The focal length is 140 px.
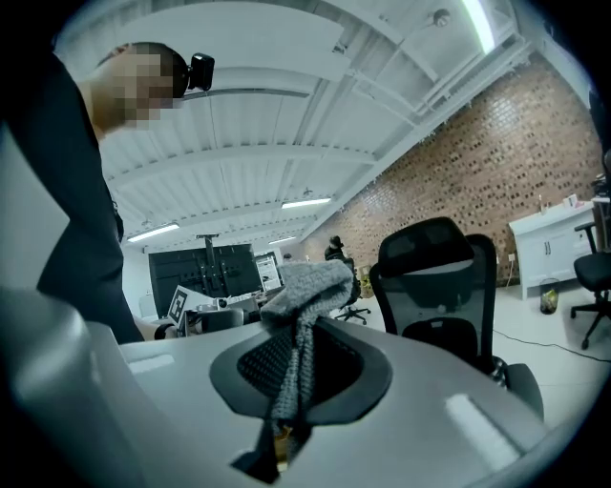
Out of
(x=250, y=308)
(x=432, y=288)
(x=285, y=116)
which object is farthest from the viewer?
(x=285, y=116)

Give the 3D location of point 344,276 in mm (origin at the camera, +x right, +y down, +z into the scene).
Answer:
(28, 24, 102)

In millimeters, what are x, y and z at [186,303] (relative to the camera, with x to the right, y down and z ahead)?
(-204, 102, 194)

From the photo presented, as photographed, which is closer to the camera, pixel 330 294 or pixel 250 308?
pixel 330 294

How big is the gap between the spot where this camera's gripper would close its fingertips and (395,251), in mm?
554

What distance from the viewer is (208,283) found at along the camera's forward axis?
1.251 m

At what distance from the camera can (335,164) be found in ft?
8.645

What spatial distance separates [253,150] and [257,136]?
0.628 feet

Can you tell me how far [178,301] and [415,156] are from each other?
3116 millimetres

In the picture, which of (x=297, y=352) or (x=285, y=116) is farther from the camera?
(x=285, y=116)

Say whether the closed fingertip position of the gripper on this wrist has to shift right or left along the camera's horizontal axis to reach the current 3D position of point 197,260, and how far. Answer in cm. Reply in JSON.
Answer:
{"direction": "left", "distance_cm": 113.7}

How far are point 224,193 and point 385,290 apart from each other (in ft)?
9.568

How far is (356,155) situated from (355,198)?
3.876 ft

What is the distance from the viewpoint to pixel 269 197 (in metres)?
3.178

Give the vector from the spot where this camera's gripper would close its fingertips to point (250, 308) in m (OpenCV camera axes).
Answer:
(-0.316, 0.321, 0.659)

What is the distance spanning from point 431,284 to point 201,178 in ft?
9.332

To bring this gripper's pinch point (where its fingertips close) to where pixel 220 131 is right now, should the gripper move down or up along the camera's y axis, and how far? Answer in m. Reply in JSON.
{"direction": "up", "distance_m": 1.389}

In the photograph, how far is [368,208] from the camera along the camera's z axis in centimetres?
311.7

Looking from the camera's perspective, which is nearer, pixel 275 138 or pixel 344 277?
pixel 344 277

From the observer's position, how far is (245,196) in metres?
2.827

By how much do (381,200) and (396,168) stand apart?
72.6cm

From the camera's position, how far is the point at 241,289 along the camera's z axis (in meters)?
1.545

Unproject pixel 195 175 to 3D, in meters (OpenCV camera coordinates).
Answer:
(-1.699, -1.045, 1.766)

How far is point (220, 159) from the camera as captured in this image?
60.82 inches

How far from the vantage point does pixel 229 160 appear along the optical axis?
5.346 feet

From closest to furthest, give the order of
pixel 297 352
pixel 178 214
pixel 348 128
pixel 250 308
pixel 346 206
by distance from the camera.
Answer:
1. pixel 297 352
2. pixel 250 308
3. pixel 348 128
4. pixel 178 214
5. pixel 346 206

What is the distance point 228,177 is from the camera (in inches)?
83.40
